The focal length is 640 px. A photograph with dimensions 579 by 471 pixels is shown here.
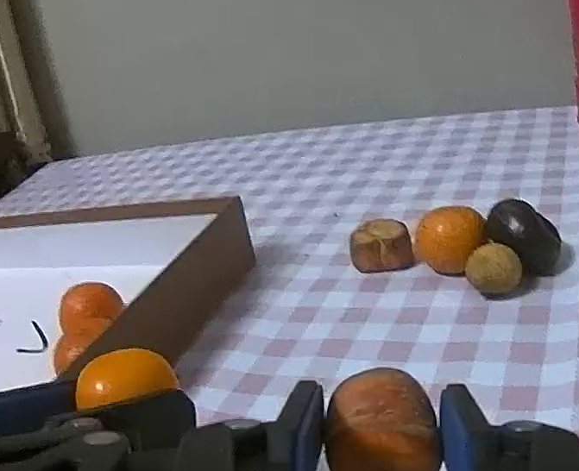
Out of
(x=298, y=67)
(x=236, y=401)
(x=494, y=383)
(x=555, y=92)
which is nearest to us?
(x=494, y=383)

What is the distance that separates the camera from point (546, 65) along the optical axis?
0.570m

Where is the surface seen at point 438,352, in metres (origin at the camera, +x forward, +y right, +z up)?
(0.271, 0.064, -0.051)

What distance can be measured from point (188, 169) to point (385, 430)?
1.758 ft

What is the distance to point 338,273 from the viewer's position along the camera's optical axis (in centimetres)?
36.4

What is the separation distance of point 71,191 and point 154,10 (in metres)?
0.239

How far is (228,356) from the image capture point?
311mm

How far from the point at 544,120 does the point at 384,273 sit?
273 mm

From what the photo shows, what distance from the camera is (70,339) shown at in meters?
0.290

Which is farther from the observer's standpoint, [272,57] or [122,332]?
[272,57]

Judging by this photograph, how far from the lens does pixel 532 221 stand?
296mm

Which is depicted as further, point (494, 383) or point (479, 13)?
point (479, 13)

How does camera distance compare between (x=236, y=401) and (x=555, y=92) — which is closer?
(x=236, y=401)

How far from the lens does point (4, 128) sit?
84.7cm

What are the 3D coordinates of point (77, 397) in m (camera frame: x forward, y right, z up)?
(0.190, -0.067, -0.050)

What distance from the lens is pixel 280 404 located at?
0.266 m

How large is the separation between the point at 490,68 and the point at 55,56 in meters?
0.580

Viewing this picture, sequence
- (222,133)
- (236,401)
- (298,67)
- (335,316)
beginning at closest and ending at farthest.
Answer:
1. (236,401)
2. (335,316)
3. (298,67)
4. (222,133)

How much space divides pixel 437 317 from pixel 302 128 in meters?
0.452

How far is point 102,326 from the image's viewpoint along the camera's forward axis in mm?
294

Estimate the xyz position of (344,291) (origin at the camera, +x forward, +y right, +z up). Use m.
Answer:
(0.342, 0.029, -0.030)

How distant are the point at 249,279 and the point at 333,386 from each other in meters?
0.126

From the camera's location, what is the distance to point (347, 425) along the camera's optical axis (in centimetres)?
12.7
